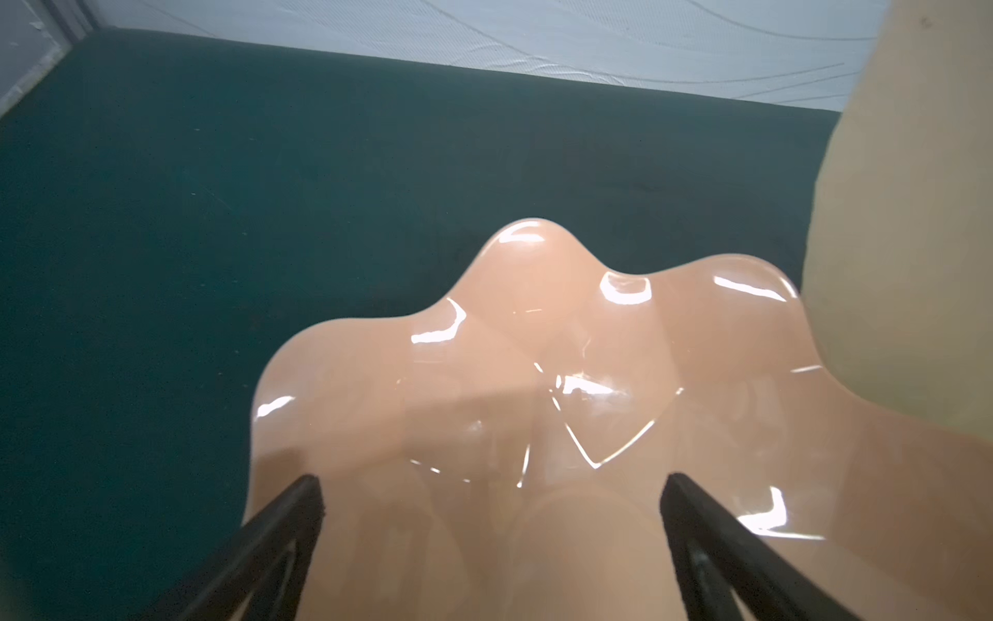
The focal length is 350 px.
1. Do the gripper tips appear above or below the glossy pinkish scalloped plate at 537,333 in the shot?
below
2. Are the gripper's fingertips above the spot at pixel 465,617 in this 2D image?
yes
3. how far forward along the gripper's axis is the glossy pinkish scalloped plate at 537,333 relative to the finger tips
7.1 centimetres
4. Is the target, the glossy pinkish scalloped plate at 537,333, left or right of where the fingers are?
right
